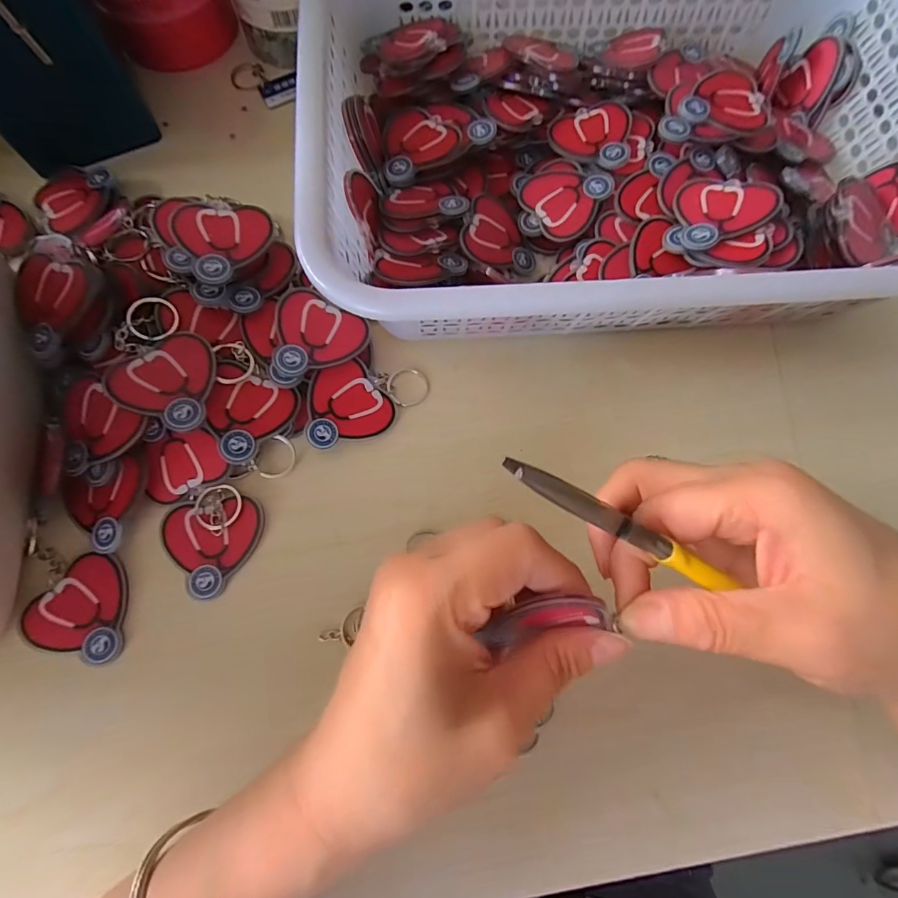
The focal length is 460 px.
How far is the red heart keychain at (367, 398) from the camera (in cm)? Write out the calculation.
Edge pixels: (307, 413), (428, 381)
True span ≈ 7.3 cm
Span in the image = √((428 − 307)² + (413 − 381)²) = 125 px
Depth = focal length × true span ÷ span in the image = 460 × 7.3 ÷ 125 = 26.9 cm
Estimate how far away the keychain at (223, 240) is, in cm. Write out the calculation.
Edge pixels: (172, 234), (274, 234)
True span ≈ 5.6 cm
Span in the image = 274 − 172 = 102 px
Depth = focal length × true span ÷ span in the image = 460 × 5.6 ÷ 102 = 25.3 cm
